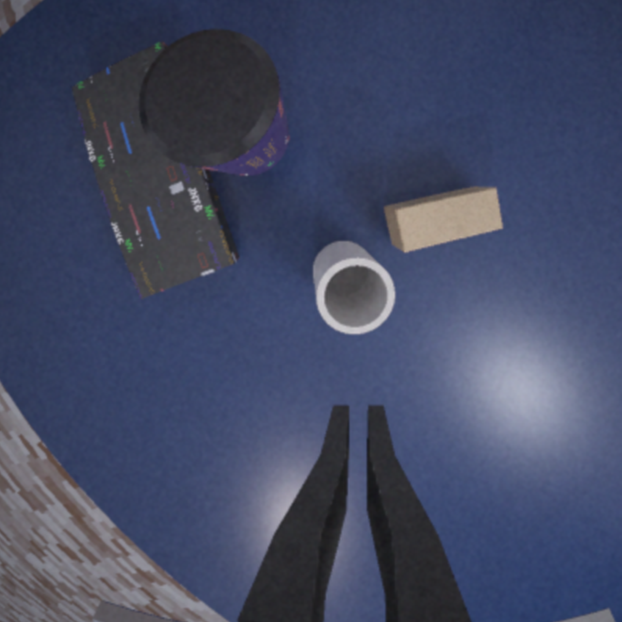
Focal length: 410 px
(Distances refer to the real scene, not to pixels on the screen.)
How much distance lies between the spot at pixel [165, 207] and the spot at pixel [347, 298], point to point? about 13.4 cm
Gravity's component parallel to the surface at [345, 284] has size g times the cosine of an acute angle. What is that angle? about 89 deg
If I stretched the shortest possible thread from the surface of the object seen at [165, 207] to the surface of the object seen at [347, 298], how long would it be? about 5.1 cm
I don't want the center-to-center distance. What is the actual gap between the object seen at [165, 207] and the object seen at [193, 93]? about 0.6 cm
